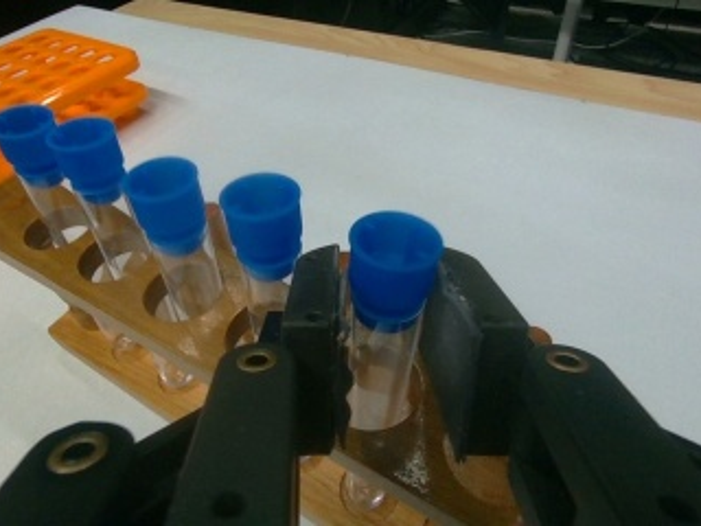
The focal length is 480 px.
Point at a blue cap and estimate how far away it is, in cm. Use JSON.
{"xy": [261, 196], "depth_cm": 8.4}
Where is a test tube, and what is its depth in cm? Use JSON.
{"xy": [397, 244], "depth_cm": 8.6}
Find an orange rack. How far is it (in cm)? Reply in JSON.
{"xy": [62, 71], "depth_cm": 34.1}
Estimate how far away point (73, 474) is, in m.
0.053
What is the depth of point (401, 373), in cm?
8.9
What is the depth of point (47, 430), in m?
0.202
